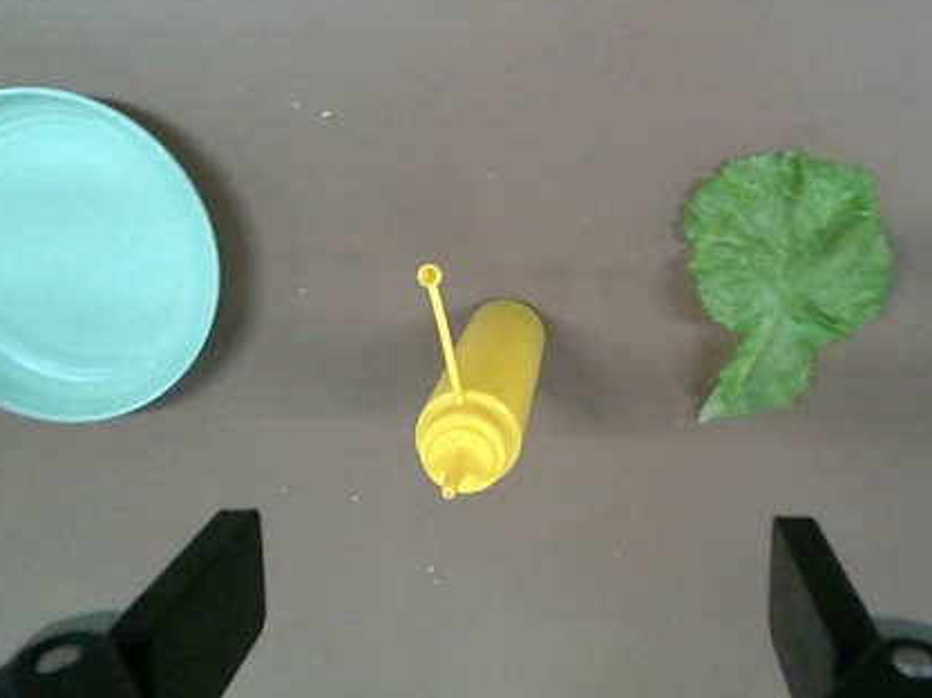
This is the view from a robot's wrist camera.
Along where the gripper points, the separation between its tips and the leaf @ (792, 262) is 32.8 cm.
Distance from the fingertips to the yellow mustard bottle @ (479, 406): 22.2 cm.
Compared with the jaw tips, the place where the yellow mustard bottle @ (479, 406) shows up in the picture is higher.
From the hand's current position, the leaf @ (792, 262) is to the right.
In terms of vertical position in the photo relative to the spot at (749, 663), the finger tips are further up.
